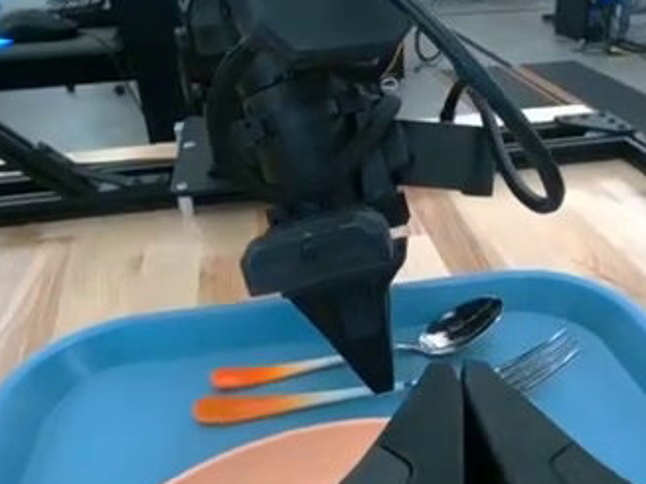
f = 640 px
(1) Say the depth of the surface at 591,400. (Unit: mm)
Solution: Depth: 312 millimeters.
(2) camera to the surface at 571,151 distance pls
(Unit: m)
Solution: I'd estimate 0.586 meters.
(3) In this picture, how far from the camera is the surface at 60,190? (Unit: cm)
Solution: I'd say 54.9 centimeters.
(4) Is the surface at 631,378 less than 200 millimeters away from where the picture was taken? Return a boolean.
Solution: false
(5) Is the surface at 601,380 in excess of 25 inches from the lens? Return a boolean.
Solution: false
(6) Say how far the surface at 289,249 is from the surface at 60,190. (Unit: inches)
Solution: About 14.2 inches.
